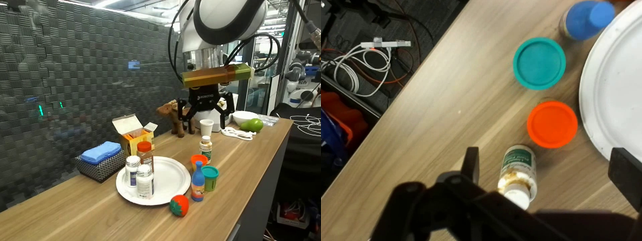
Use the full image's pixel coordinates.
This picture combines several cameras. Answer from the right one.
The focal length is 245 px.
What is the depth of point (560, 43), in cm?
28.0
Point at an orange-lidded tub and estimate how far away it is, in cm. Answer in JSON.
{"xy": [552, 124], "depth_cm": 25.8}
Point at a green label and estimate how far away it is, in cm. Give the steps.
Location: (519, 156)
Opposite edges: (503, 158), (531, 157)
Size in the image = √((531 - 503)² + (158 - 157)²) = 28 px
Real size ≈ 3.3 cm
Depth = focal length · real size / size in the image = 245 · 3.3 / 28 = 28.9 cm
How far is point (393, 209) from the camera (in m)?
0.094
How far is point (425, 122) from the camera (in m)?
0.331
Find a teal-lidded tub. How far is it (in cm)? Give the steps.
Location: (539, 63)
Opposite edges: (513, 63), (565, 63)
Size in the image = 565 - 513 = 52 px
Real size ≈ 5.0 cm
Depth = focal length · real size / size in the image = 245 · 5.0 / 52 = 23.6 cm
